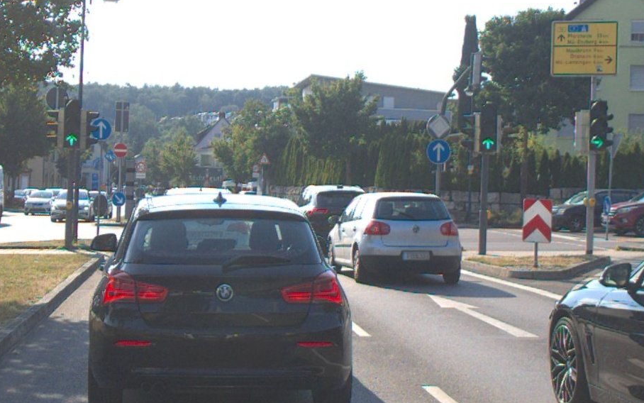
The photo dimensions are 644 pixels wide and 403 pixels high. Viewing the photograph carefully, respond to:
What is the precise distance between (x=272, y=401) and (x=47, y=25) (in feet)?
28.9

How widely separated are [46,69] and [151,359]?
30.7 ft

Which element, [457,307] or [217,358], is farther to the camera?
[457,307]

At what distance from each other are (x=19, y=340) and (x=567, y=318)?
515cm

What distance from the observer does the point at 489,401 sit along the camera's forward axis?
8.51m

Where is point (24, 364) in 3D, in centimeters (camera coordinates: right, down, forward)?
(-252, 132, 954)

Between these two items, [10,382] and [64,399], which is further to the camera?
[10,382]

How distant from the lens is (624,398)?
8.04 meters

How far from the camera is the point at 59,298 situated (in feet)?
47.6

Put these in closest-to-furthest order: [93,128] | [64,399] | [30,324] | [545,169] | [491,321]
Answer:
[64,399] < [30,324] < [491,321] < [93,128] < [545,169]

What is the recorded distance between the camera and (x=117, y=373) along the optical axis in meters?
6.90

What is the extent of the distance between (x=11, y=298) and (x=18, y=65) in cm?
354

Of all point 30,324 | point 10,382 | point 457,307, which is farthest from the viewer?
point 457,307

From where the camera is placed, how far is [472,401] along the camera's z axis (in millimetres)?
8524

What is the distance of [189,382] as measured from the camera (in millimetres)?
6774

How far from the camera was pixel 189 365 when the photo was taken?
669 cm

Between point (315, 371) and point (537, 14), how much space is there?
164 feet

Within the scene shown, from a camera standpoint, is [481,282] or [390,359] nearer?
[390,359]

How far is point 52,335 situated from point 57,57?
5.70m

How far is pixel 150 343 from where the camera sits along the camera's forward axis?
6863mm

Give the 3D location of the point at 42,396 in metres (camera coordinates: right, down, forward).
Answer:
(-2.02, 1.35, 8.17)

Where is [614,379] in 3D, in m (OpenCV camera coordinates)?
(1.86, 1.08, 7.60)

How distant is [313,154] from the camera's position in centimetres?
6196
